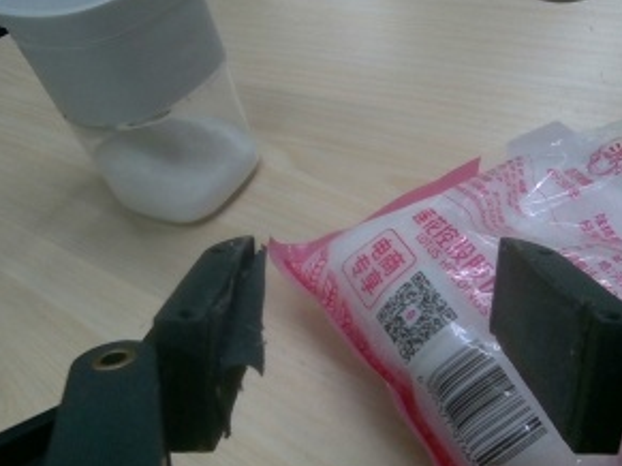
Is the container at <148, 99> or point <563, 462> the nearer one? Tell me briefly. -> Looking at the container at <148, 99> and point <563, 462>, the camera sits closer to point <563, 462>.
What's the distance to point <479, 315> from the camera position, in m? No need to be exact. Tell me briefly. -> Relative to the camera, point <479, 315> sits at a depth of 0.13 m.
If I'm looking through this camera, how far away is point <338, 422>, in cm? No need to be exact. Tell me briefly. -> From the lens, point <338, 422> is about 17 cm away.
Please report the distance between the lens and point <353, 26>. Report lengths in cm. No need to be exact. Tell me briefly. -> Seen from the camera, point <353, 26> lies at a depth of 39 cm.
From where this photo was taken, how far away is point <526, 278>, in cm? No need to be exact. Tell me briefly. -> Point <526, 278> sits 8 cm from the camera.
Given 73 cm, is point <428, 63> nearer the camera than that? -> Yes
